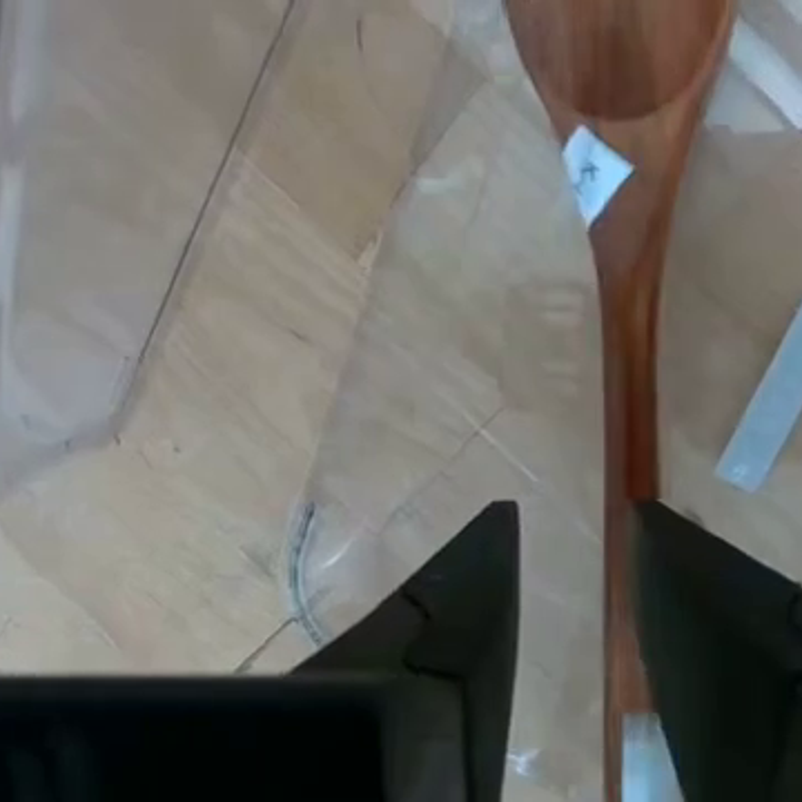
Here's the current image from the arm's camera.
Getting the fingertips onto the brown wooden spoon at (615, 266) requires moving 1.1 cm right, 3.2 cm up and 4.0 cm forward.
